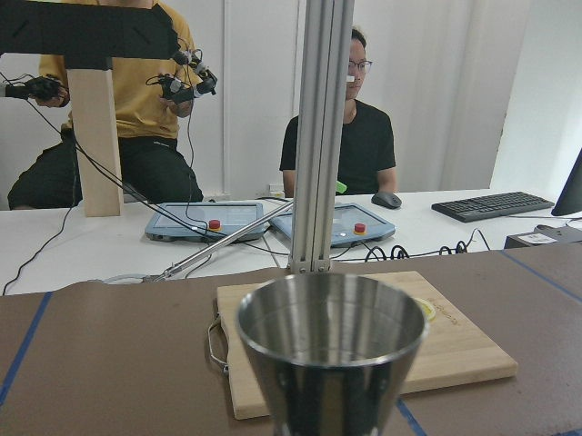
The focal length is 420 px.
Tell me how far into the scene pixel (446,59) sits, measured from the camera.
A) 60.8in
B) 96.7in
B
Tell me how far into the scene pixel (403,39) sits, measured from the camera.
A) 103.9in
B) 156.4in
A
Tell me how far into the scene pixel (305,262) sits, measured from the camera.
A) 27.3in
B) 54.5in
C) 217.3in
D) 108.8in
A
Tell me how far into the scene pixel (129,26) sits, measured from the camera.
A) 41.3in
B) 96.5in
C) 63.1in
A
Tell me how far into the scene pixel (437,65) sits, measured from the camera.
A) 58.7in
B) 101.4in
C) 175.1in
B
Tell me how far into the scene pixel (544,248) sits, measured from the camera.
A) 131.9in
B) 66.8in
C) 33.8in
C
